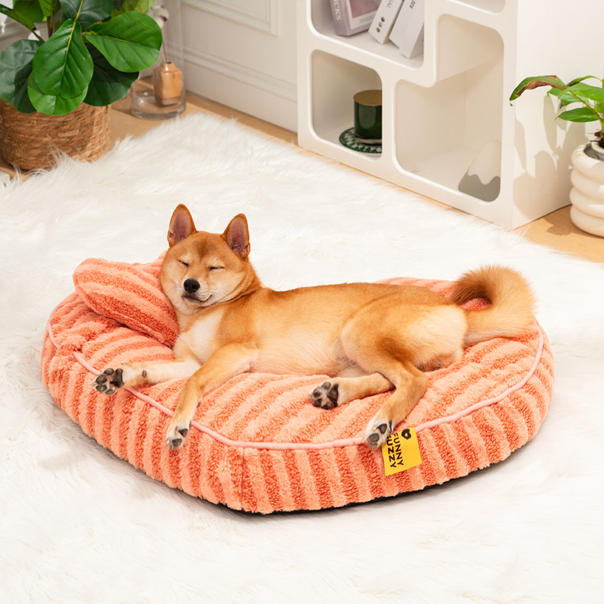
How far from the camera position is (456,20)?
2793 mm

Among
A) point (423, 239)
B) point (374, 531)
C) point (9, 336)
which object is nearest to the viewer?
point (374, 531)

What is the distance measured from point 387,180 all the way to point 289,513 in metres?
1.72

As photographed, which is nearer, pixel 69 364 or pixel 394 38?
pixel 69 364

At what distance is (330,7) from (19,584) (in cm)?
237

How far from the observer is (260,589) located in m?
1.53

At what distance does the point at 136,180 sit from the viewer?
10.3 feet

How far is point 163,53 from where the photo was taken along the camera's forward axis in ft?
12.2

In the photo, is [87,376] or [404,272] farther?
[404,272]

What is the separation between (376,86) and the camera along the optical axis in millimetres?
3514

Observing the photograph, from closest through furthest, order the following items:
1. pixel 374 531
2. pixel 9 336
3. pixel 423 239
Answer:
pixel 374 531
pixel 9 336
pixel 423 239

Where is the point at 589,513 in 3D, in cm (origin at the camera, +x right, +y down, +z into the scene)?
(55, 40, 165)

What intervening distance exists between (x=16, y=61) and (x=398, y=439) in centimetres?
200

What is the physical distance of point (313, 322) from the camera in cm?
184

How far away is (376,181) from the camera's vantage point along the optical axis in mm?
3139

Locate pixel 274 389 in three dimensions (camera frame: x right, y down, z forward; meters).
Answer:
(-0.06, 0.18, 1.75)

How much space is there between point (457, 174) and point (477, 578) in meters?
1.92

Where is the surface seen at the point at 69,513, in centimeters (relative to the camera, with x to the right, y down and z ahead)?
(-47, 42, 174)

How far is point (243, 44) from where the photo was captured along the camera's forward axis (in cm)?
364

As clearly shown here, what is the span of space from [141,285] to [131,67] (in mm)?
1202

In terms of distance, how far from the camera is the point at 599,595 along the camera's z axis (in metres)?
1.47

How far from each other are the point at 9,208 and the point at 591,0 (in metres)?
2.00
